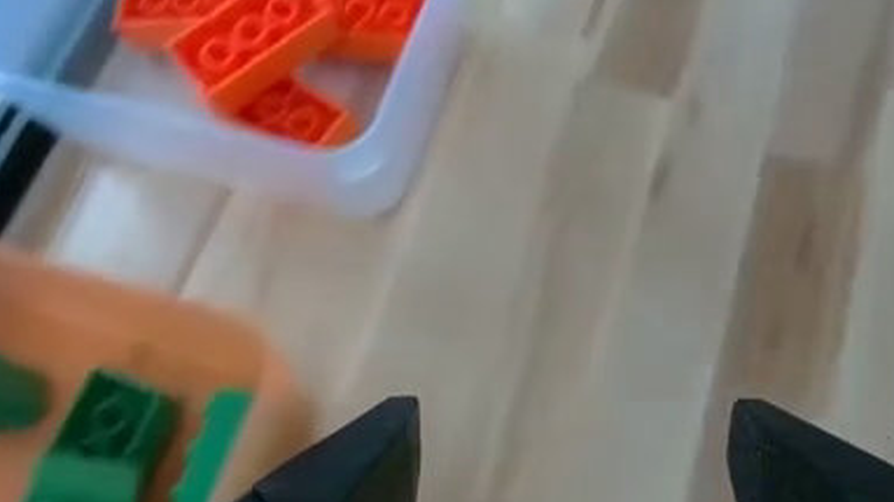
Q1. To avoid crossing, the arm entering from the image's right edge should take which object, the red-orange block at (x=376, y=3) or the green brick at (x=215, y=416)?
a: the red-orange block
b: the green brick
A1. a

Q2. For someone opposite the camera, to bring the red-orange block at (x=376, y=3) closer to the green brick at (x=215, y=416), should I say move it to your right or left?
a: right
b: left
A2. a

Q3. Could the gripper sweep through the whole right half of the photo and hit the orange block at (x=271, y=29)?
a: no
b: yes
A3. a

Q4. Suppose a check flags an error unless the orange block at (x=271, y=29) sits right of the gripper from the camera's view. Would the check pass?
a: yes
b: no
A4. b

